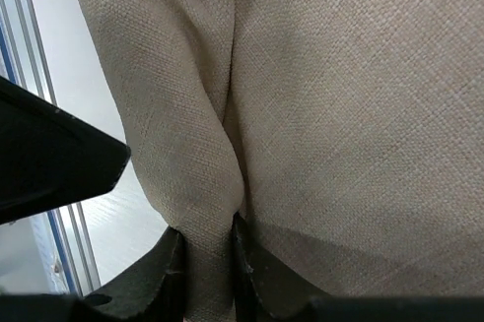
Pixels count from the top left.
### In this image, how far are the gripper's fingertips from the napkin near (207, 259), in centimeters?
The napkin near (207, 259) is 2.3cm away.

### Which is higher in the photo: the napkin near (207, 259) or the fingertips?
In the photo, the fingertips appear higher than the napkin near (207, 259).

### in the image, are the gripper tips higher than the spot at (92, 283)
Yes.

